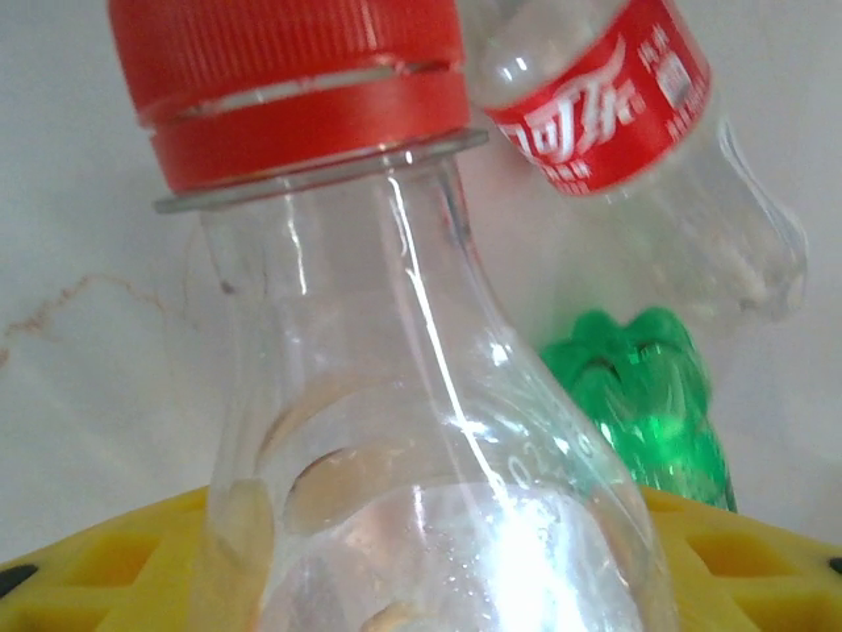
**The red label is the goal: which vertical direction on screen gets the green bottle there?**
Up

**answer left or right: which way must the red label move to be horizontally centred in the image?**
Left

